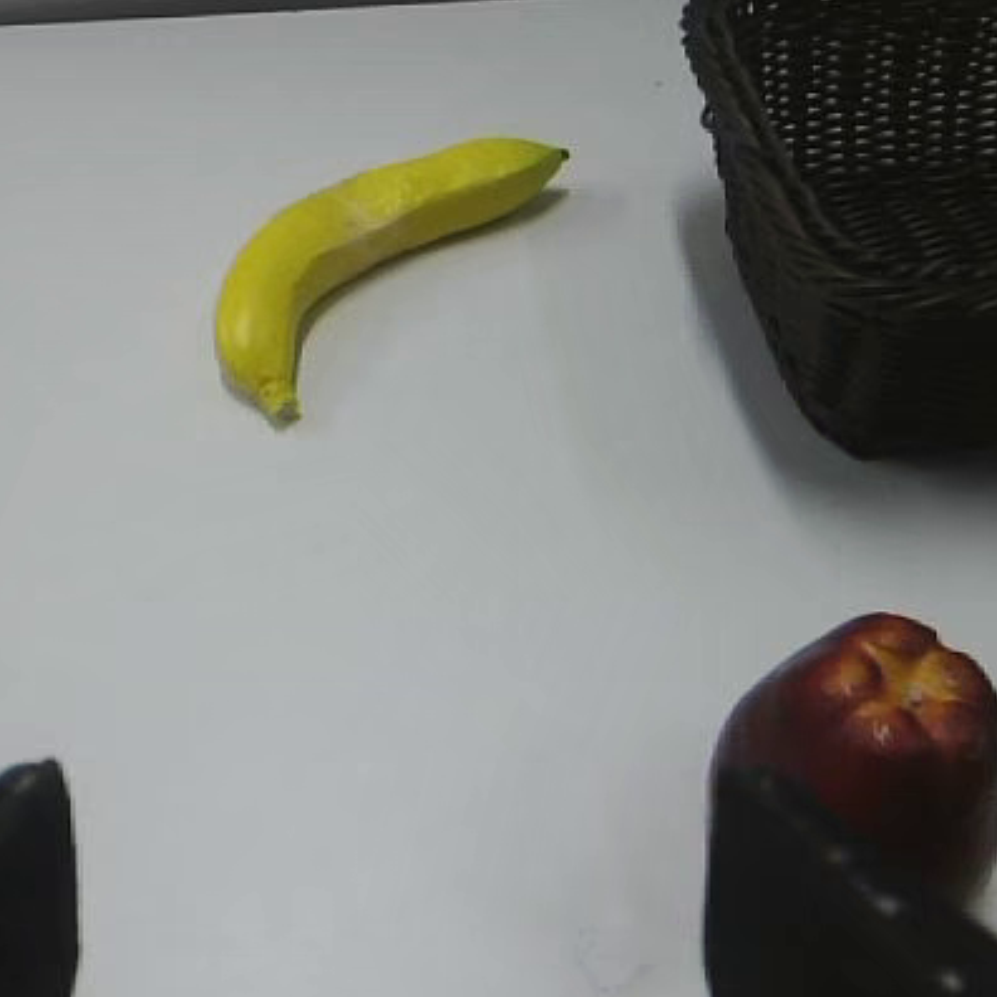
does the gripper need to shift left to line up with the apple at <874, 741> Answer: no
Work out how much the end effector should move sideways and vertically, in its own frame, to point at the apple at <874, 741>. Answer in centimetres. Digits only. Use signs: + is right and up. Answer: 11.9, -8.0
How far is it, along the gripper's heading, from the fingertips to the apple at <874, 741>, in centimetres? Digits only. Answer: 16.1
